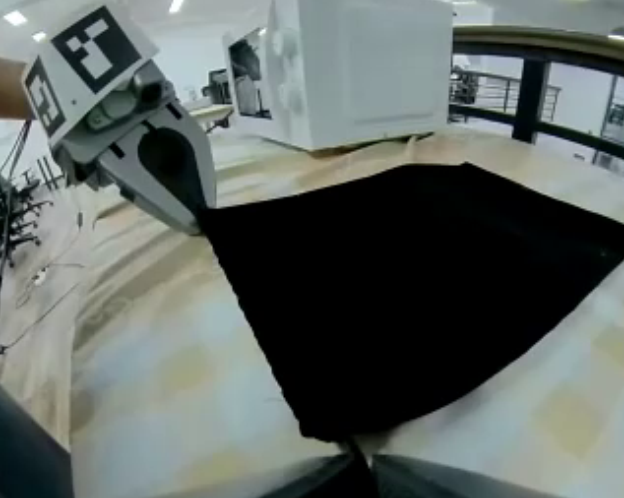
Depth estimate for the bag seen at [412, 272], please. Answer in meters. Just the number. 0.181
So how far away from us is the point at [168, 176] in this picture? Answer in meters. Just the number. 0.262
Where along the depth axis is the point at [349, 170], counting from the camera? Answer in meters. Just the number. 0.396
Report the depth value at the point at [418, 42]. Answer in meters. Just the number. 0.444
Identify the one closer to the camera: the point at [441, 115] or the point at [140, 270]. point at [140, 270]
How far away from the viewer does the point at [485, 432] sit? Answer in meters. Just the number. 0.092
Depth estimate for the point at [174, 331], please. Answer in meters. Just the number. 0.176
